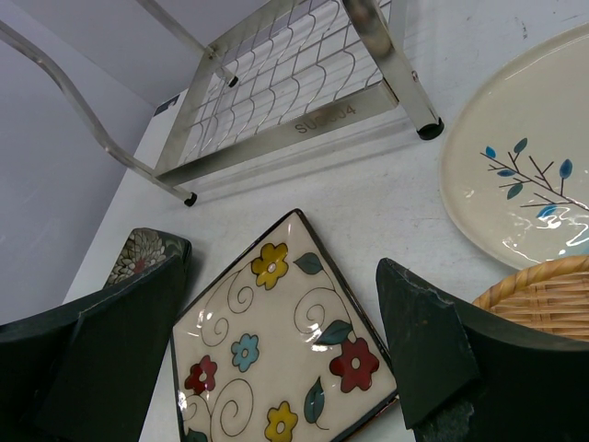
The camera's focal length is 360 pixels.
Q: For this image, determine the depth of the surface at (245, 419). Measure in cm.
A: It's 30.6 centimeters away.
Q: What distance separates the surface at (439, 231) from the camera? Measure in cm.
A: It's about 28.1 centimeters away.
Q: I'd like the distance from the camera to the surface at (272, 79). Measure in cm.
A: 57.9 centimeters from the camera.
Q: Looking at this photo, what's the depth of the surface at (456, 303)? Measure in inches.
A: It's 3.8 inches away.
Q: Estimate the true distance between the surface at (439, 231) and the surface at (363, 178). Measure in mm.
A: Roughly 104 millimeters in a straight line.
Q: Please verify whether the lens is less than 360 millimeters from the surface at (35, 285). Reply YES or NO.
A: NO
